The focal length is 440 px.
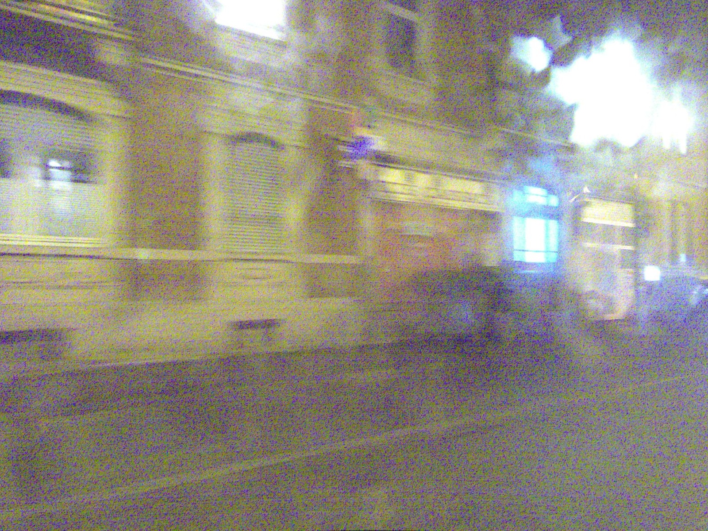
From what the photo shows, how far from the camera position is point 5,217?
6306mm

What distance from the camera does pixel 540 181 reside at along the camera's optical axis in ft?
36.4

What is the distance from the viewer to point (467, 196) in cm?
975

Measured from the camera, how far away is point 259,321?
7.64 meters

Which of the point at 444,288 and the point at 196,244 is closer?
the point at 196,244

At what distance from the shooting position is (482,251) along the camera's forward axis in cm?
1065

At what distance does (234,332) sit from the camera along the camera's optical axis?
293 inches

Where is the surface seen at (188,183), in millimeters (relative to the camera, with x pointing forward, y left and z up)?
(7093, 2626, 1246)

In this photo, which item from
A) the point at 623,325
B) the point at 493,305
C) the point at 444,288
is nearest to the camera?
the point at 444,288

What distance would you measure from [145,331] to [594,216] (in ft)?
39.0

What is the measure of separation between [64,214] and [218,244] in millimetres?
2153

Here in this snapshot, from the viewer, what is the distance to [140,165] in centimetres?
677

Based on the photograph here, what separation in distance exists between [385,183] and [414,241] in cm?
133

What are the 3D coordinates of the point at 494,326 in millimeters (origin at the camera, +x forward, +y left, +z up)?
(9549, -3151, -1299)

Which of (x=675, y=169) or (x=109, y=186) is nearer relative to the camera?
(x=109, y=186)

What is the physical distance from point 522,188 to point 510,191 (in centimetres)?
69

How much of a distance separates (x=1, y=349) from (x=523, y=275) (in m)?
8.87

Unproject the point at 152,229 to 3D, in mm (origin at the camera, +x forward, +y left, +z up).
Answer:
(6845, 3073, 526)

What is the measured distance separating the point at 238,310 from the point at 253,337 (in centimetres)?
58

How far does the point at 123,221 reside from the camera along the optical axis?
6.68 metres

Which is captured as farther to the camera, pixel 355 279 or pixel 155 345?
pixel 355 279

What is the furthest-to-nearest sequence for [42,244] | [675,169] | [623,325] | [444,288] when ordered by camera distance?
1. [675,169]
2. [623,325]
3. [444,288]
4. [42,244]

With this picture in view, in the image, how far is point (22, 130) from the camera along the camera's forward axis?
633 cm
